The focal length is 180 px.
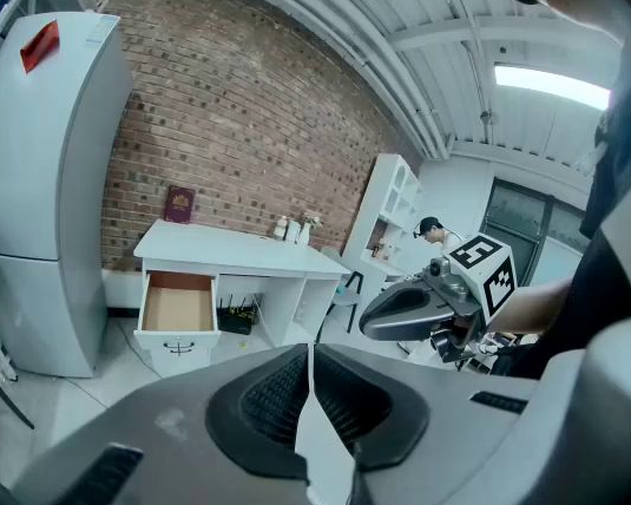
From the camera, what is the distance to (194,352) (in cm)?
74.7

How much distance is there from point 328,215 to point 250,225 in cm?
78.4

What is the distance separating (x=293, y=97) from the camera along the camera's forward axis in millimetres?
1100

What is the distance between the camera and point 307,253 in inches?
54.35

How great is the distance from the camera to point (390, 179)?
1.682m

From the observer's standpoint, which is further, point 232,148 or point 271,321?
point 271,321

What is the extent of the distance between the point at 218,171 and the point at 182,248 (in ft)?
2.080

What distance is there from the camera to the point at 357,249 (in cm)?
188.1

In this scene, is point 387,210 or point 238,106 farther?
point 387,210

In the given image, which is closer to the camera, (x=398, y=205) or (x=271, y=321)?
(x=271, y=321)

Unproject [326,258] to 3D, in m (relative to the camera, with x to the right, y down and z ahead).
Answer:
(0.084, 0.051, 1.400)

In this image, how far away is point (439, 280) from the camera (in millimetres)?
203

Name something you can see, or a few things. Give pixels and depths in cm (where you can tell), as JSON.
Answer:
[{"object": "maroon book", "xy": [177, 203], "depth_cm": 89.4}, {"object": "brick wall", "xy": [243, 135], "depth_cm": 102.3}, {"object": "tall grey fridge", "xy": [45, 179]}]

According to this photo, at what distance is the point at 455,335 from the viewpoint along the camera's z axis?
7.11 inches

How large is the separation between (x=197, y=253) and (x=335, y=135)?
1492mm

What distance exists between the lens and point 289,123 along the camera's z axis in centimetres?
117.6

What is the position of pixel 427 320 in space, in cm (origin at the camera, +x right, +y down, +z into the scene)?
(12.6, 7.5, 17.4)

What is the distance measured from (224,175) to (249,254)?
1.982 ft
